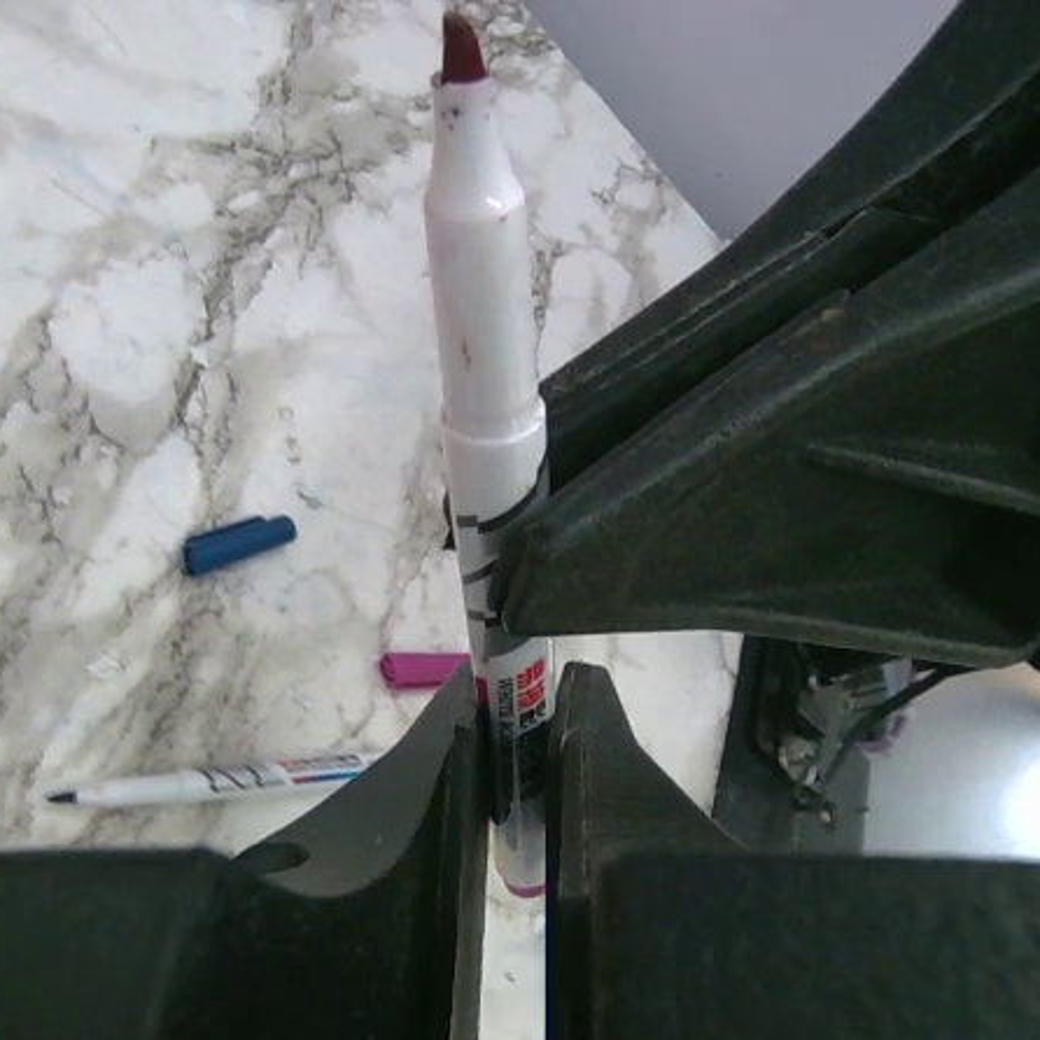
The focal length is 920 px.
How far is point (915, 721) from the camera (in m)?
0.626
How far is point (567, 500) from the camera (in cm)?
9.1
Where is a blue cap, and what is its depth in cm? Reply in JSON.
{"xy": [236, 544], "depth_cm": 31.1}
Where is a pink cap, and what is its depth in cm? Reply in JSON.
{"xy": [420, 668], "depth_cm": 35.1}
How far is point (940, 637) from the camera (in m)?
0.120
